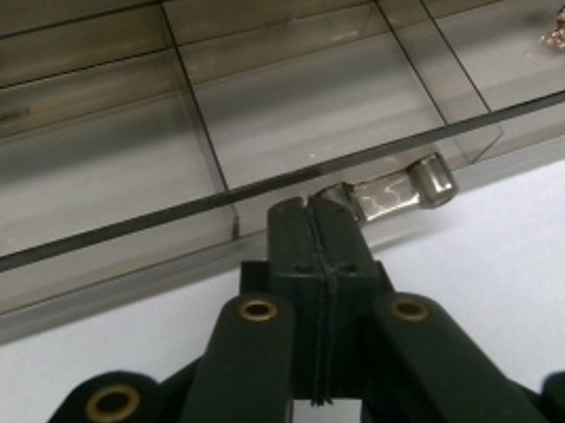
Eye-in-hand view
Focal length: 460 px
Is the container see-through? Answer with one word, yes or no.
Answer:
Yes
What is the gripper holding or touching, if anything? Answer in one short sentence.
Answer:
The gripper's tips are at a small shiny metal piece by the edge of the clear tray.
What is the depth value of the point at <233, 115>? I need it in centimetres. Roughly is fine.
Answer:
The depth is 14 cm.
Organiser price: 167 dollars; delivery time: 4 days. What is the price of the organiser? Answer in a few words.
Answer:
167 dollars
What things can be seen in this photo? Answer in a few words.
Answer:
Black gripper, clear divided tray, shiny metal piece, white surface
Order the spot at <348, 369> and the small metal handle at <396, 189> by distance to the camera: which is closest?
Answer:
The spot at <348, 369>.
